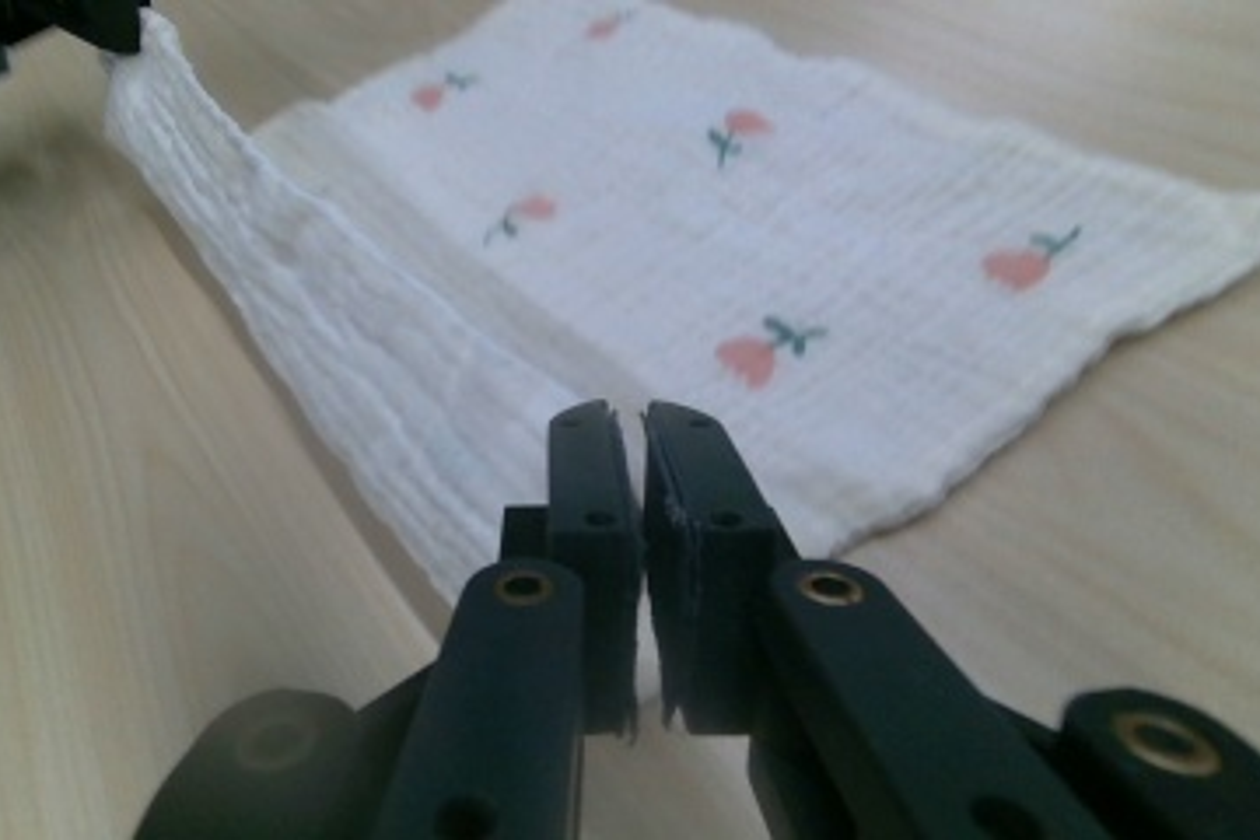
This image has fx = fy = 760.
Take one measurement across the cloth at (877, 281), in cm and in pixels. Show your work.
Actual span: about 26.8 cm
Endpoints: (239, 306), (1250, 267)
Span in the image = sqrt((1250 - 239)^2 + (306 - 267)^2) = 1012 px
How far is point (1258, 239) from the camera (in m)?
0.19
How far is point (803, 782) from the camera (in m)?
0.07
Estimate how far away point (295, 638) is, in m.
0.18
